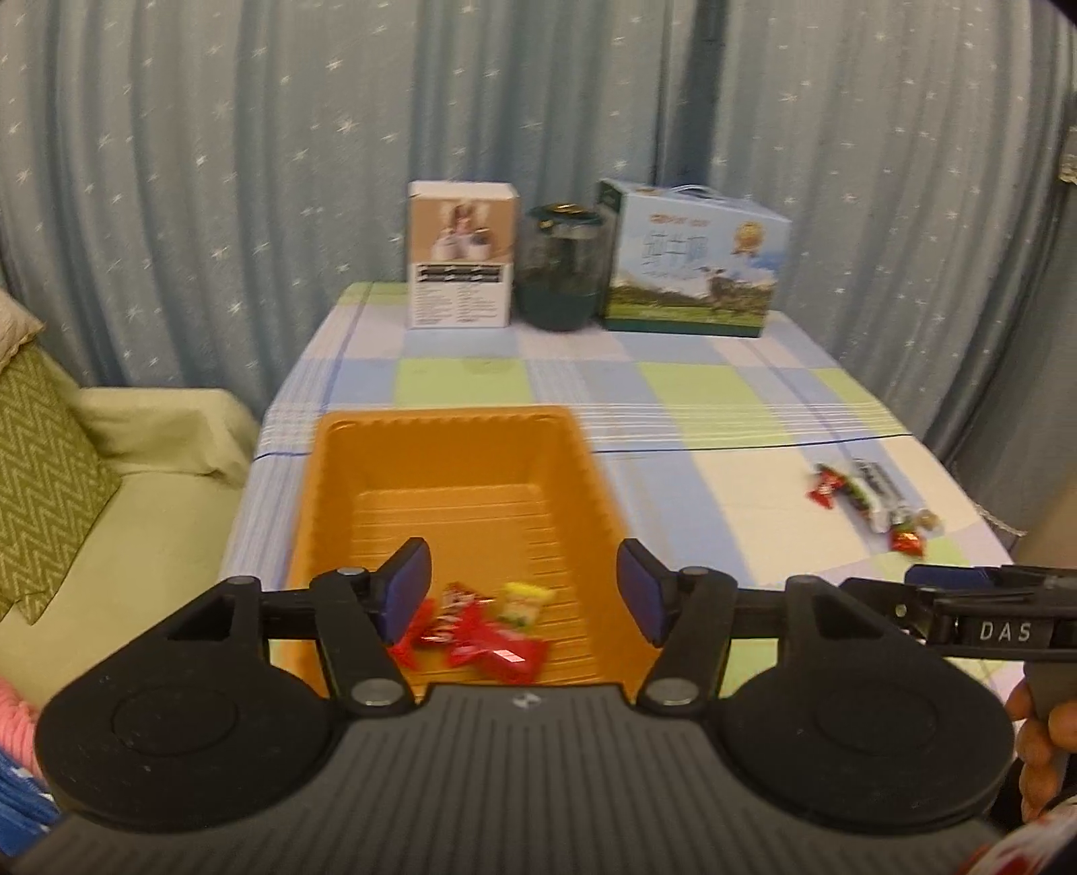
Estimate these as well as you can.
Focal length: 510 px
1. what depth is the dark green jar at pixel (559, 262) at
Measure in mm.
647 millimeters
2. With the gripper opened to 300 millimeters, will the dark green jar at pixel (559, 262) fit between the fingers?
Yes
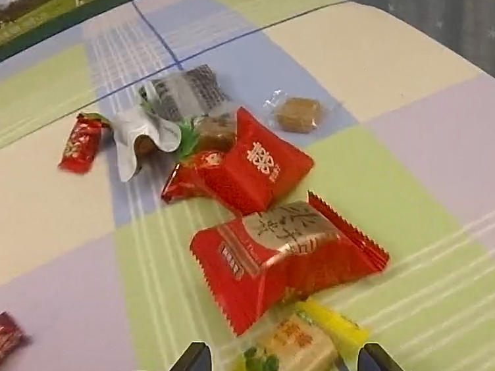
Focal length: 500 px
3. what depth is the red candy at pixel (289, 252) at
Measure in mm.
179 millimeters
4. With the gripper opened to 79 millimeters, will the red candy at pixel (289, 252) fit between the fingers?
Yes
